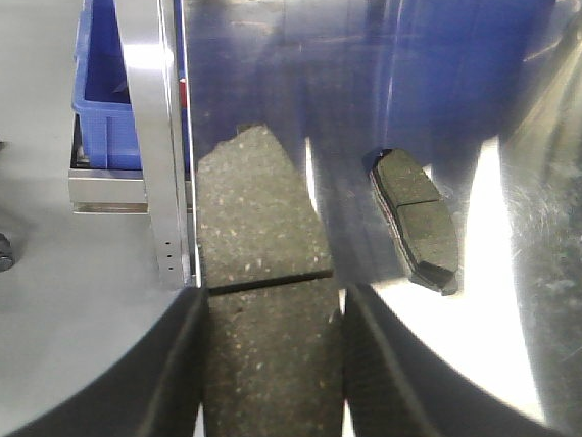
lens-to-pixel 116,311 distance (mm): 1108
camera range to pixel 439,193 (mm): 346
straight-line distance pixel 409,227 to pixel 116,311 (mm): 924
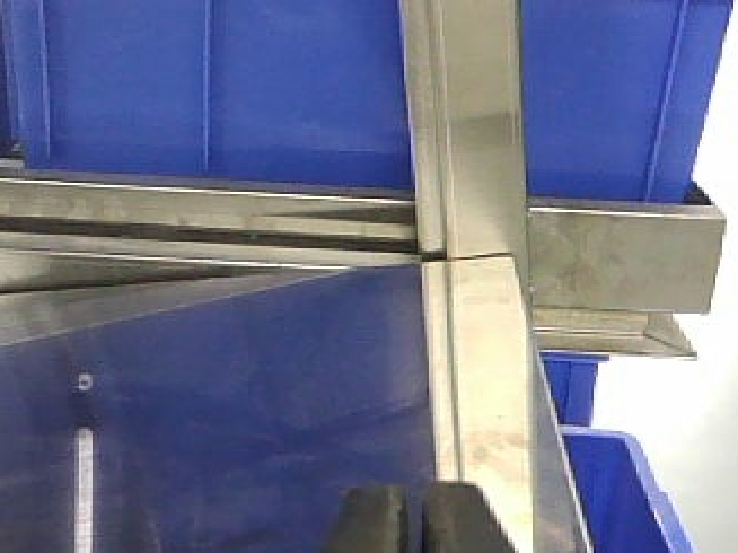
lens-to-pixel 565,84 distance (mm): 721
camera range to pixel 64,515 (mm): 441
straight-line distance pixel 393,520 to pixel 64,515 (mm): 363
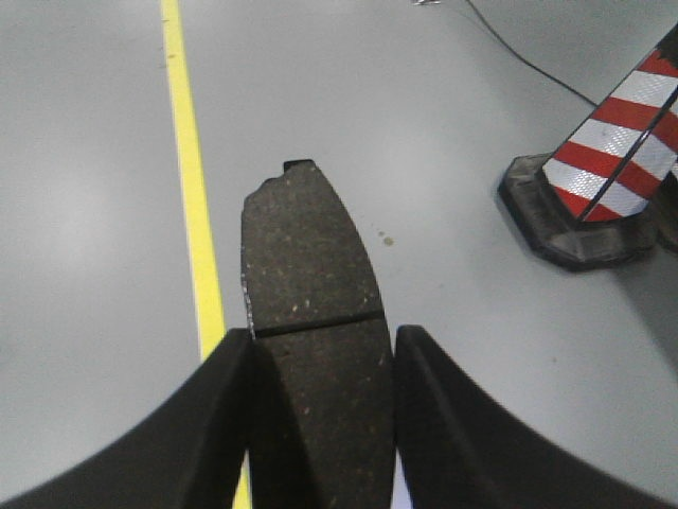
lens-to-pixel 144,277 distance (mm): 1132
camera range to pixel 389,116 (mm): 1561
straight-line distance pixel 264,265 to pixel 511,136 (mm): 1576
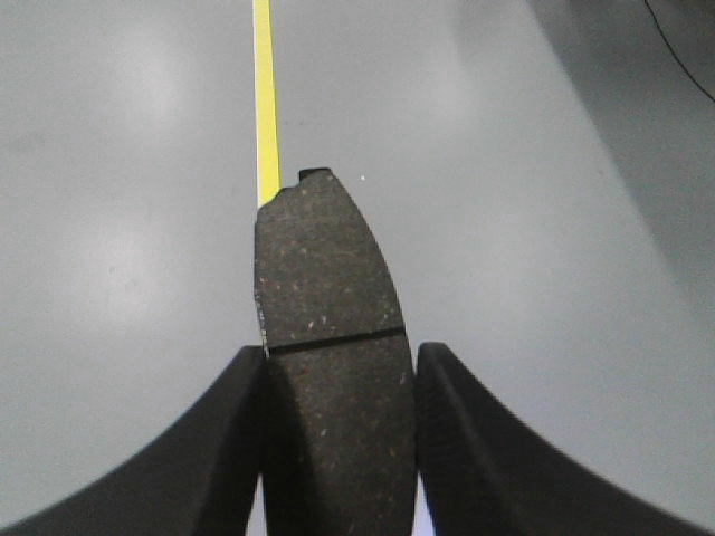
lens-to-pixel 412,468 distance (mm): 111
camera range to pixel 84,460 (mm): 915
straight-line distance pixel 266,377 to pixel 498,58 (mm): 1827
